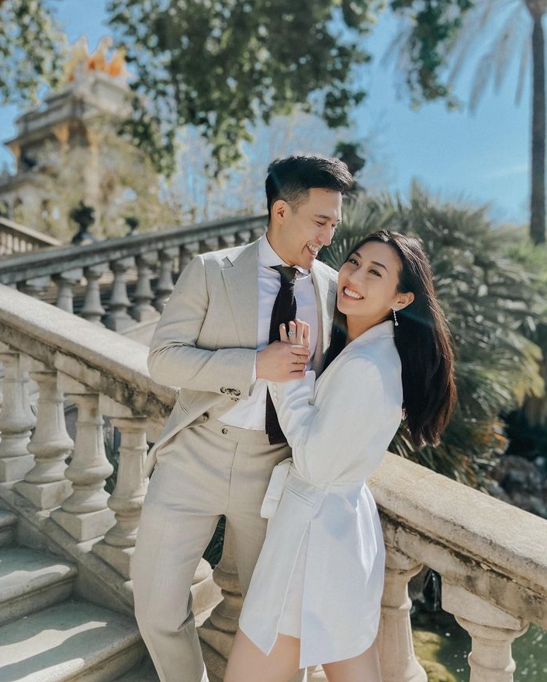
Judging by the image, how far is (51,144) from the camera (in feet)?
97.0

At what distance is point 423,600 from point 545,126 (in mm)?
13515

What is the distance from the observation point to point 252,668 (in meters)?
1.77

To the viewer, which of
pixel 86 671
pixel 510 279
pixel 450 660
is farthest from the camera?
pixel 510 279

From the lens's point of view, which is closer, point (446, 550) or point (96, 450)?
point (446, 550)

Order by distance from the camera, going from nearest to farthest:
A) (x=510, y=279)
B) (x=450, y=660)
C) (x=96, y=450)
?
(x=96, y=450) → (x=450, y=660) → (x=510, y=279)

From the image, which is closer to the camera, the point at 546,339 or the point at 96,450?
the point at 96,450

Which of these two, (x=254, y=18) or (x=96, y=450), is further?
(x=254, y=18)

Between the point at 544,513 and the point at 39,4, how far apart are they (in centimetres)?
1302

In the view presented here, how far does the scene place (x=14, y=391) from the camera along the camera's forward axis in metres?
3.13

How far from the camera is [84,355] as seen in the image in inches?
105

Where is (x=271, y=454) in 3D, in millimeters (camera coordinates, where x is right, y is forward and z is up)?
(-8, 2075, -396)

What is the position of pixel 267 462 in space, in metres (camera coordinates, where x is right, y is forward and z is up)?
(-0.02, 2.07, -0.42)

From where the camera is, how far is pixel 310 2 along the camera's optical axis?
8522mm

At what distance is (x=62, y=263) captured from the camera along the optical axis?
19.0ft

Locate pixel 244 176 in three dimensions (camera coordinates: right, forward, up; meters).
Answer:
(-1.21, 25.10, 6.93)

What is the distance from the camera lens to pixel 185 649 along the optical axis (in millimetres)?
2067

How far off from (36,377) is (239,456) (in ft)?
4.63

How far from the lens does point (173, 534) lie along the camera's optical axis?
2012 mm

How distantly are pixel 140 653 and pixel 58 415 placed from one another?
3.88 feet

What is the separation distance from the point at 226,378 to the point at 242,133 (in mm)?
9743

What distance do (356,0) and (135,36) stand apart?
13.3 feet

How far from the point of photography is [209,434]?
206cm
